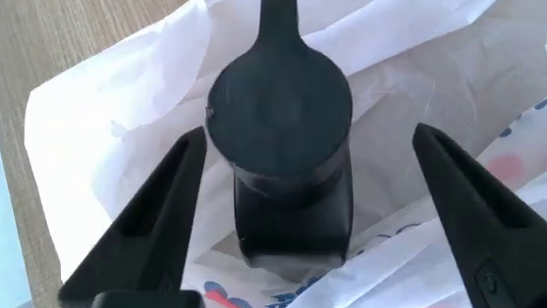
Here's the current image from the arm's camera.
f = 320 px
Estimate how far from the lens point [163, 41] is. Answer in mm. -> I'd estimate 189 mm.
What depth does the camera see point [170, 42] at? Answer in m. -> 0.191 m.
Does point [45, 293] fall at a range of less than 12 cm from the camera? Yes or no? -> No
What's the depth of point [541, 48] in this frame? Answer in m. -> It's roughly 0.176 m from the lens.
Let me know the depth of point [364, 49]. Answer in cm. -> Roughly 19.8 cm from the viewpoint.
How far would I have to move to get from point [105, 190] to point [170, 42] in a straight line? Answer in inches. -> Roughly 3.8 in in a straight line.
